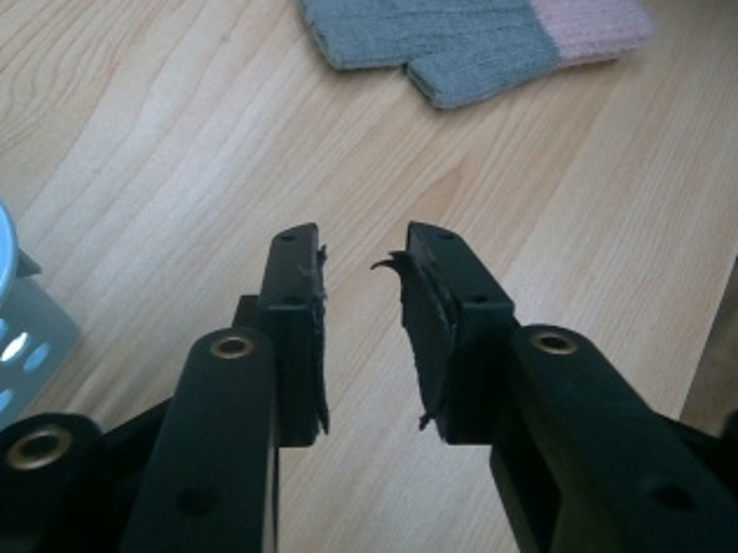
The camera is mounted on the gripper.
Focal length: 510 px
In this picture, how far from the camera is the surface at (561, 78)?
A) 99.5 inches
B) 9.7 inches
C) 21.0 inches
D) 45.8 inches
B

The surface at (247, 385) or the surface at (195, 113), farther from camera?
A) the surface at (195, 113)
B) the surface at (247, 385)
A

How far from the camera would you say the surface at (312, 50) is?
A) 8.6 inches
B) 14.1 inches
A

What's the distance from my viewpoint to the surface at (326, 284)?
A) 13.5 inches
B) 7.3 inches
B

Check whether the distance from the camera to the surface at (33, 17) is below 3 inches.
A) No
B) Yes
A

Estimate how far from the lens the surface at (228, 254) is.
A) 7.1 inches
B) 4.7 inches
A

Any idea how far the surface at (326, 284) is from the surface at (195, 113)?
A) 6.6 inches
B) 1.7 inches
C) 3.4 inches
C

